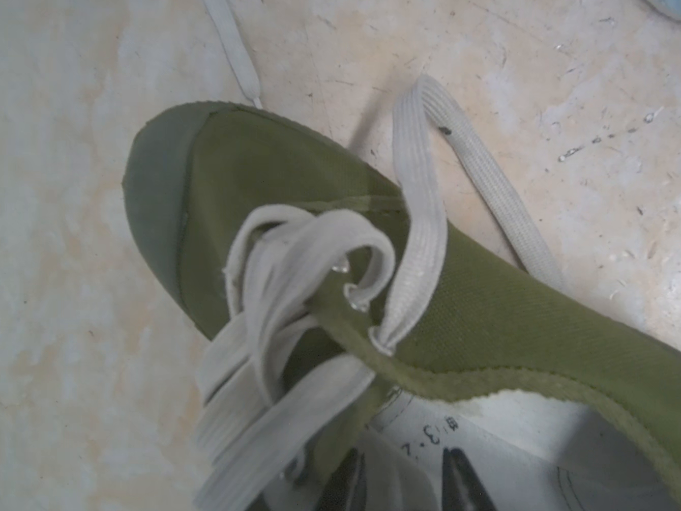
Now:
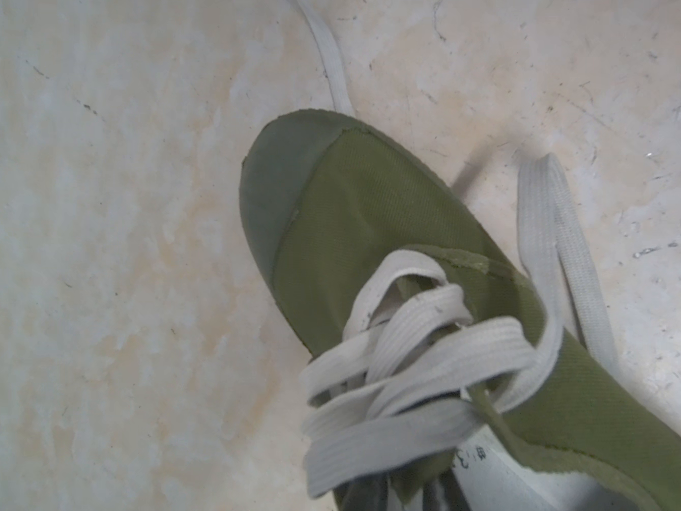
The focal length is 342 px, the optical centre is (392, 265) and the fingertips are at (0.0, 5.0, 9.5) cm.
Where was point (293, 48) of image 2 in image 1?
out of view
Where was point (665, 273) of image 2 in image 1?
[593, 172]
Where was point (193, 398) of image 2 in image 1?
[121, 405]
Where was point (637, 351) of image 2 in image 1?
[577, 264]
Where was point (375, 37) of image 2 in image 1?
out of view
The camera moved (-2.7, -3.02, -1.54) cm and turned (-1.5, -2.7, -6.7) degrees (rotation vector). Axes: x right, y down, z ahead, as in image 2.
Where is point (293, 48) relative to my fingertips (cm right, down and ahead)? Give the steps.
Match in image 1: out of view, so can't triangulate
Estimated depth ≈ 17.9 cm
Right of the camera ≈ -5.2 cm
Down from the camera ≈ -10.7 cm
From the fingertips = (right, down, depth) − fingertips = (-5.2, -10.7, 17.9) − (0.0, 5.0, 9.5) = (-5.2, -15.7, 8.4) cm
Between the fingers? no
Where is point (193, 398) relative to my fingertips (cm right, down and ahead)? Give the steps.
Match in image 1: (121, 405)
Lens distortion: small
Without the rotation = (121, 405) rotated by (1.5, 2.7, 6.7) degrees = (135, 360)
Shift in x = 135 − 193 = -58 px
Pixels from centre = 135 − 392 = -257 px
Depth = (focal length × move right − pixels from centre × move ahead) ÷ shift = (342 × (-2.7) − (-257) × (-1.54)) ÷ (-58) = (-923.4 − 395.78) ÷ (-58) = -1319.18 ÷ (-58) = 22.7 cm
Right of the camera ≈ -13.3 cm
Down from the camera ≈ 8.3 cm
From the fingertips = (right, down, depth) − fingertips = (-13.3, 8.3, 22.7) − (0.0, 5.0, 9.5) = (-13.3, 3.3, 13.2) cm
Between the fingers? no
